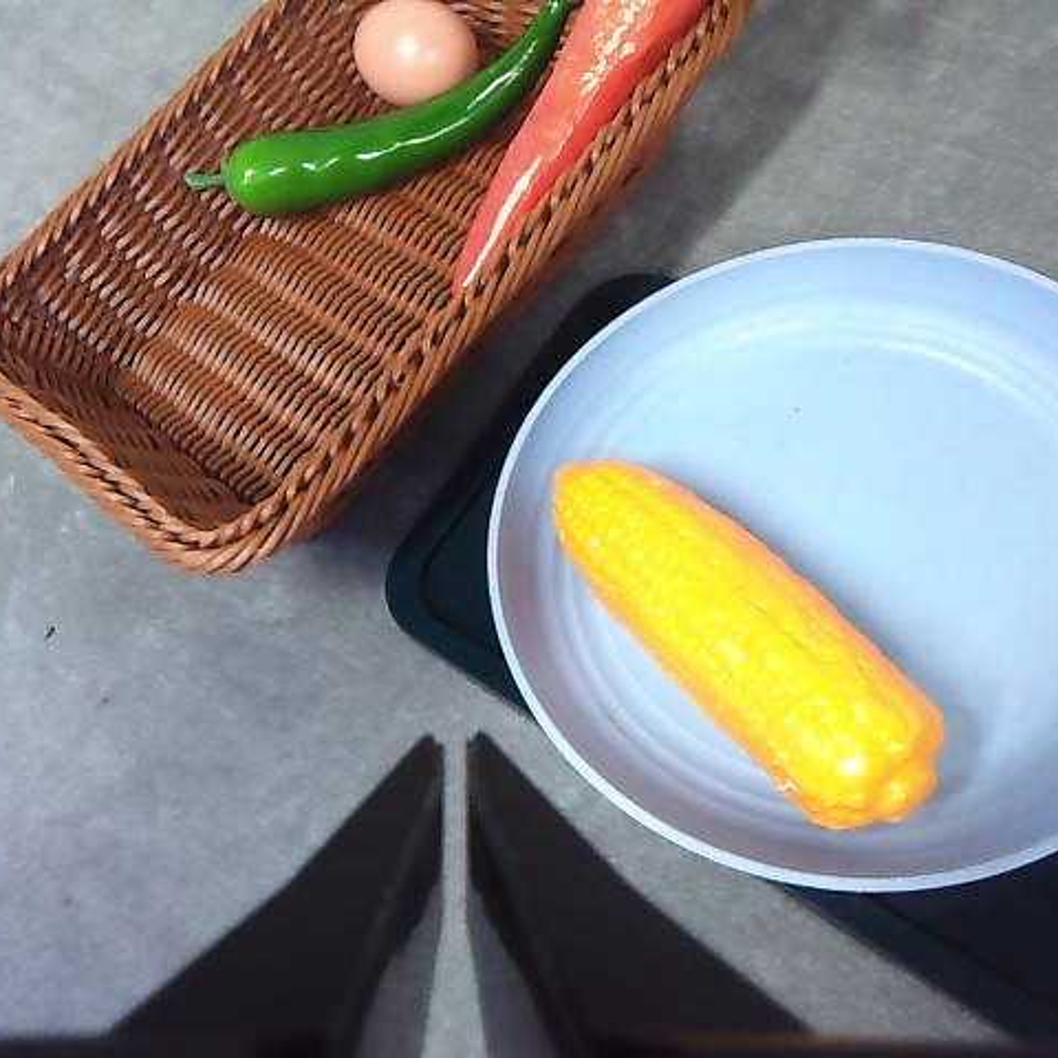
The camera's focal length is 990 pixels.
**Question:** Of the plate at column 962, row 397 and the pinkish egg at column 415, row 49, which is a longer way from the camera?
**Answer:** The pinkish egg

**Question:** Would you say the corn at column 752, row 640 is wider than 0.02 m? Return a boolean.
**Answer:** True

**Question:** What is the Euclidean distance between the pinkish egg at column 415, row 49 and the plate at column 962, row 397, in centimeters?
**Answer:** 25.8 cm

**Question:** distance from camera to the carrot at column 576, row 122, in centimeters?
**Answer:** 34.8 cm

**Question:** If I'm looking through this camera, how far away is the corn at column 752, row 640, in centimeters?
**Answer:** 25.6 cm

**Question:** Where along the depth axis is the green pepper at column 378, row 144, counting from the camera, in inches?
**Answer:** 15.8 in

